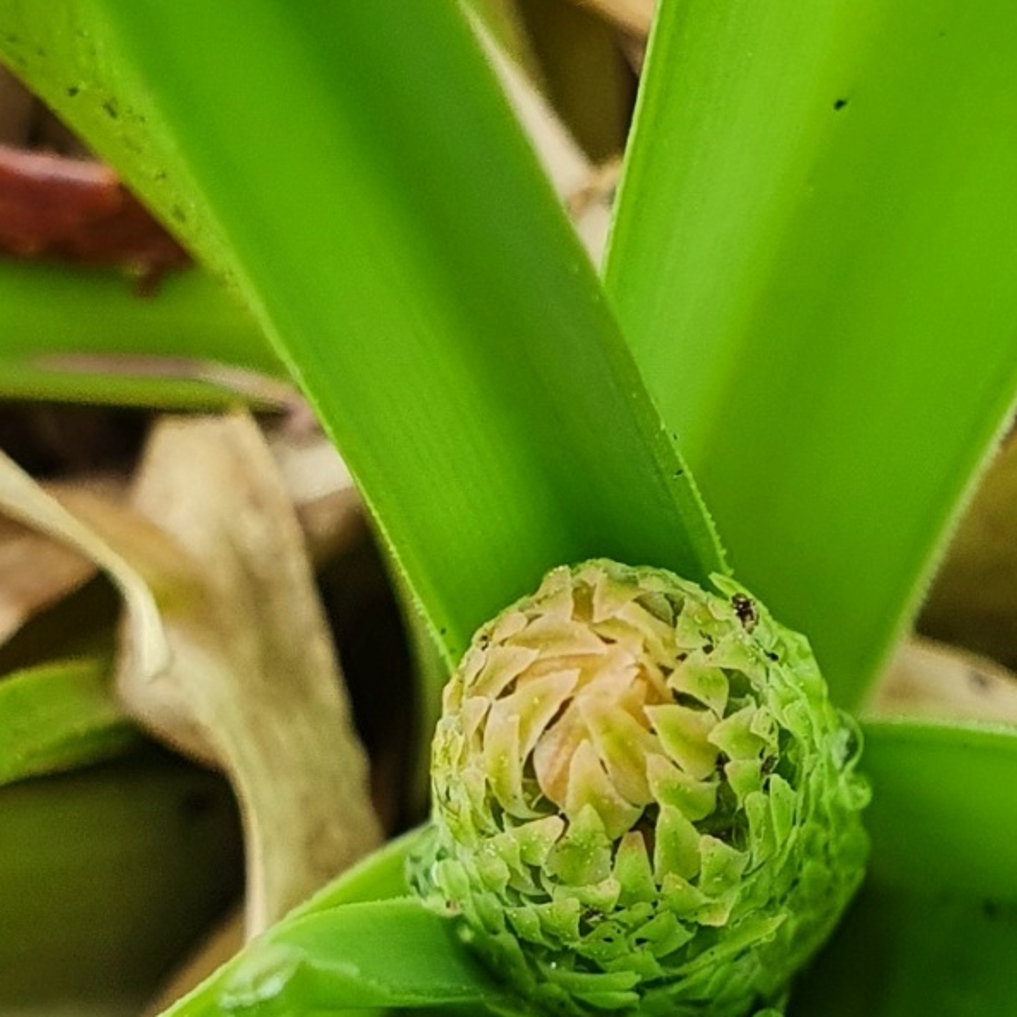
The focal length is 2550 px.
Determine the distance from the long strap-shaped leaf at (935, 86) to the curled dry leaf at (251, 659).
0.102 m
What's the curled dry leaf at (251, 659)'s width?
0.025 m
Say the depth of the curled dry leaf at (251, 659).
0.293 m
